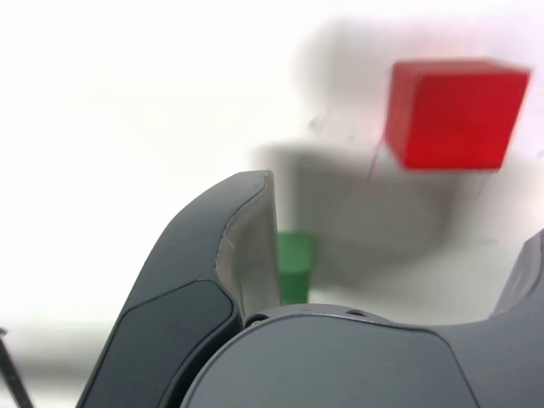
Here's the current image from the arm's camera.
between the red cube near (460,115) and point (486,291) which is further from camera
Farther: point (486,291)
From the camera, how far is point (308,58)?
It's about 0.161 m away.
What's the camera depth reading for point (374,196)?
Looks like 0.193 m.
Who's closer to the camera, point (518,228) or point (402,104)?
Closer: point (402,104)
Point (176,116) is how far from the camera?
I'd estimate 0.183 m.
